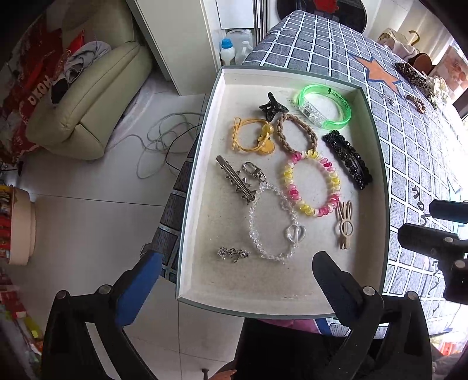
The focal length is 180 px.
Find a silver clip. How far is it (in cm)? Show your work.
Position in the image: (235, 180)
Edges: (217, 156), (254, 200)
Size in the image = sqrt((254 - 217)**2 + (200 - 156)**2) = 57 px
True size ~ 6.3 cm
Depth = focal length * true size / size in the image = 180 * 6.3 / 57 = 19.9 cm
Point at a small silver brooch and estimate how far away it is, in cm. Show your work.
Position in the image: (234, 252)
Edges: (217, 252), (246, 257)
Size in the image = sqrt((246 - 217)**2 + (257 - 252)**2) = 29 px
True size ~ 3.1 cm
Depth = focal length * true size / size in the image = 180 * 3.1 / 29 = 19.2 cm
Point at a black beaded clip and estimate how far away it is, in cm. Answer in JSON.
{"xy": [347, 159], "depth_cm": 18.5}
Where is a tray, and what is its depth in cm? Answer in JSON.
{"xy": [204, 263], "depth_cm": 18.6}
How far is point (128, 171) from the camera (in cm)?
87.1
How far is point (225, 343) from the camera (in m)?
0.644
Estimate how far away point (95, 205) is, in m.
0.851
